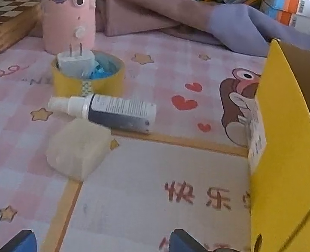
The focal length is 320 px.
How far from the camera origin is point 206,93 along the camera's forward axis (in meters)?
0.447

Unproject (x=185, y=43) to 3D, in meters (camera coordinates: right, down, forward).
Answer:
(0.058, -0.151, 0.579)

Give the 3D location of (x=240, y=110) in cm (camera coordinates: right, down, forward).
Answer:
(11.6, -2.3, 42.6)

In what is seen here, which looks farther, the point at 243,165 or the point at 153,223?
the point at 243,165

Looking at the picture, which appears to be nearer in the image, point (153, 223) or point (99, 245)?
point (99, 245)

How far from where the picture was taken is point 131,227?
0.258m

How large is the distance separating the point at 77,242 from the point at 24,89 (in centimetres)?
24.5

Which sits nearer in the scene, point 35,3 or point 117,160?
point 117,160

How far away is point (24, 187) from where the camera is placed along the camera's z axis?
0.898 ft

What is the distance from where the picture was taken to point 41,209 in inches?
10.17

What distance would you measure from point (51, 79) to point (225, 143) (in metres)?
0.247

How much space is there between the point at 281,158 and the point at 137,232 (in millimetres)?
132

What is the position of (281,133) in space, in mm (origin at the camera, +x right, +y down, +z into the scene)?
(107, 4, 255)

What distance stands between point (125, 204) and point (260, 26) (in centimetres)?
48.1

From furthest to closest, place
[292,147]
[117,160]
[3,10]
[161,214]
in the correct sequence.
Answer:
[3,10], [117,160], [161,214], [292,147]

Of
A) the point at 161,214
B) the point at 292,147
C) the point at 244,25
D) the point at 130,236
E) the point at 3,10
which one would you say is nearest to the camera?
the point at 292,147

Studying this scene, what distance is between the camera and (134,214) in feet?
0.883

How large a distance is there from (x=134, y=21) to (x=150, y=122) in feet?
1.005

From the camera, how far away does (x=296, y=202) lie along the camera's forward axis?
19.1 cm

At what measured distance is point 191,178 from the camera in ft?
1.023

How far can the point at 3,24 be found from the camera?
0.466 metres

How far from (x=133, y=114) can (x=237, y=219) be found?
0.490 ft

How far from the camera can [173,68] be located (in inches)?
19.32
